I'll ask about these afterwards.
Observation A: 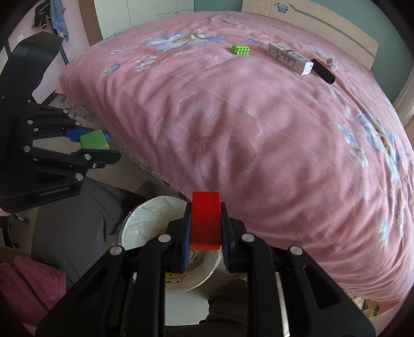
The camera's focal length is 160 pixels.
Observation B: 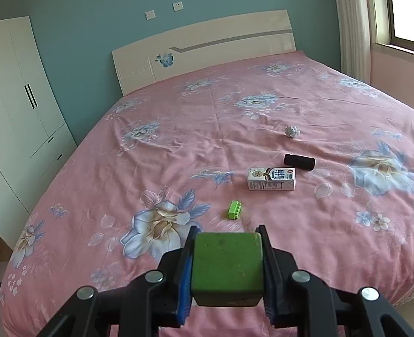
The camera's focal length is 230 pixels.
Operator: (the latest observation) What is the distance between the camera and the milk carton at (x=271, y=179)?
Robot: Roughly 0.562 m.
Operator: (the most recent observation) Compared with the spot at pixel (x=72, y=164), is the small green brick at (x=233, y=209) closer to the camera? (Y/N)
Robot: Y.
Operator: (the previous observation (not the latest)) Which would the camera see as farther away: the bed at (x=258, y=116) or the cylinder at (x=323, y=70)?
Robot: The cylinder.
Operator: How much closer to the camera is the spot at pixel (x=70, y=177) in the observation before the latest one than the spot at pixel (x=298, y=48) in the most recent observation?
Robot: 1.942 m.
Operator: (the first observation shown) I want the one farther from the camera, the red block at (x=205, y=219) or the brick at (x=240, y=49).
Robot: The brick.
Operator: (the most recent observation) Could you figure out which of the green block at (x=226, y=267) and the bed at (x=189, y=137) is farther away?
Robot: The bed.
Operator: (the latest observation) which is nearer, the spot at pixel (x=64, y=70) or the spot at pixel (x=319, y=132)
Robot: The spot at pixel (x=319, y=132).
